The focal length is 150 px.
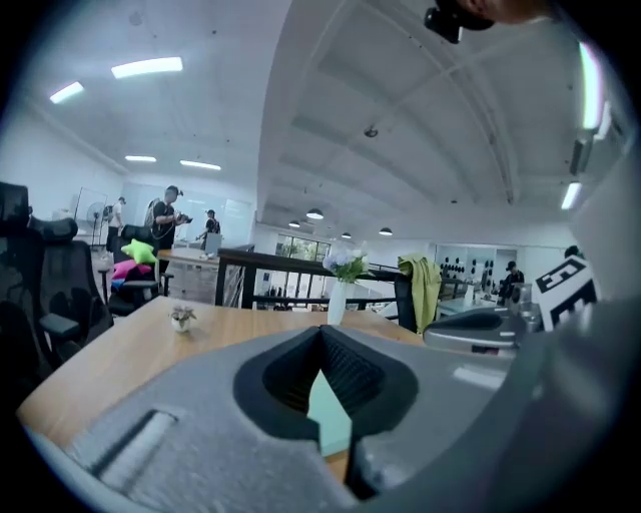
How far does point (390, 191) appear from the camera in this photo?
475.5 centimetres

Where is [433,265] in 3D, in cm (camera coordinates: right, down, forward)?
(92.2, 10.2, 105.6)

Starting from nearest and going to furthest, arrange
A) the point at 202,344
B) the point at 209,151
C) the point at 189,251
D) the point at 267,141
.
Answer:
the point at 202,344 → the point at 267,141 → the point at 189,251 → the point at 209,151

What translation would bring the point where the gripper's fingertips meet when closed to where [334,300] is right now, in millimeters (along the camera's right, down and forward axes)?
(57, 156, 536)

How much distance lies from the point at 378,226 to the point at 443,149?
4.87 m

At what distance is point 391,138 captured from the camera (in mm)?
2514

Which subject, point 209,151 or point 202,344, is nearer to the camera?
point 202,344

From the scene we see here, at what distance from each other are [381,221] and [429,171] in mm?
3781

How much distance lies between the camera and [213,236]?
2.22 metres

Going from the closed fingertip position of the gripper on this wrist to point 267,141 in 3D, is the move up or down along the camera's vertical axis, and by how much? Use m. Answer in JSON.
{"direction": "up", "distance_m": 1.282}

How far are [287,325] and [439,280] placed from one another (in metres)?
1.15

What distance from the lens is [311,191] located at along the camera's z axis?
218.06 inches

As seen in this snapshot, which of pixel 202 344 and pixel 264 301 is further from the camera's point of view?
pixel 264 301

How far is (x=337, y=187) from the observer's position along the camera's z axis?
5.04 m

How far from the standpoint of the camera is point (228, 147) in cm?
353.0

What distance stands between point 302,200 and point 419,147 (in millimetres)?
4810

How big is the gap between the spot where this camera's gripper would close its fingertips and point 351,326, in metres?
0.66

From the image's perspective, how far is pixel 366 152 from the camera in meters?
3.17

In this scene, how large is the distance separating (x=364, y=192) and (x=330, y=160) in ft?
6.40

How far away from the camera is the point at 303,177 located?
15.372 ft

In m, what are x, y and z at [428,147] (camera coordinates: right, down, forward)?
(2.292, -2.205, 2.399)

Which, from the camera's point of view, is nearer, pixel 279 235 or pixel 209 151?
pixel 209 151

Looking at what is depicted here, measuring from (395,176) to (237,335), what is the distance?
16.083 ft

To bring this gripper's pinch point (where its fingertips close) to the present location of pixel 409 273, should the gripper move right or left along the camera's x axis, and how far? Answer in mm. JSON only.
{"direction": "right", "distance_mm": 689}

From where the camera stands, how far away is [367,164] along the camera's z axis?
11.963 feet

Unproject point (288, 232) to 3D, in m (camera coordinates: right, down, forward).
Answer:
(-1.600, -1.036, 7.898)

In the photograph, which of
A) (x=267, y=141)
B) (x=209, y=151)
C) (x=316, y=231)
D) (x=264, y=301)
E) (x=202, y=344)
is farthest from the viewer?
(x=316, y=231)
